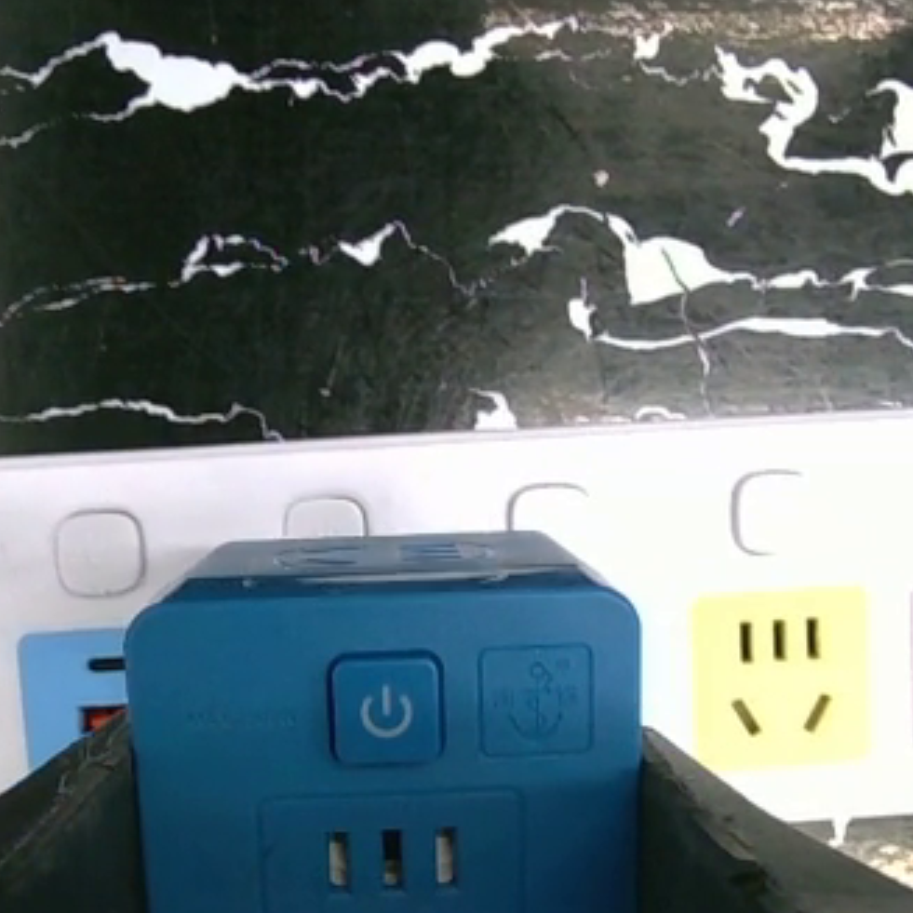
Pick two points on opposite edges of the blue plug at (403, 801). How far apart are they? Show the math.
True size ≈ 5.7 cm
Edges: (140, 811), (634, 793)
Size in pixels = sqrt((634 - 140)^2 + (811 - 793)^2) = 494 px
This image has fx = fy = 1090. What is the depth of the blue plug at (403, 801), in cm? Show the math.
Depth = focal length * true size / size in pixels = 1090 * 5.7 / 494 = 12.6 cm
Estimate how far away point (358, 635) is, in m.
0.123
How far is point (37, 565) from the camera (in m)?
0.201
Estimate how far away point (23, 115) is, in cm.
22.4
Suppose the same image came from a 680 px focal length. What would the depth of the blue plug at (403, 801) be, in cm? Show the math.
Depth = focal length * true size / size in pixels = 680 * 5.7 / 494 = 7.8 cm
